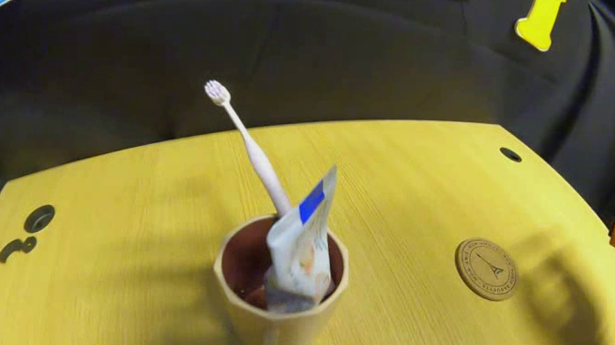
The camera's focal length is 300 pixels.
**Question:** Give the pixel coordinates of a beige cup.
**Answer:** (x=281, y=331)

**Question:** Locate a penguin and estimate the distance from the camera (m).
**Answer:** This photo doesn't show any penguin.

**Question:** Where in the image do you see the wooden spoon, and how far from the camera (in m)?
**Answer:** I can't find the wooden spoon in this picture.

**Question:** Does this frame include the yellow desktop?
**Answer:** Yes

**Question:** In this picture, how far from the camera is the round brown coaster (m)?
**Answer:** Roughly 0.276 m from the viewpoint.

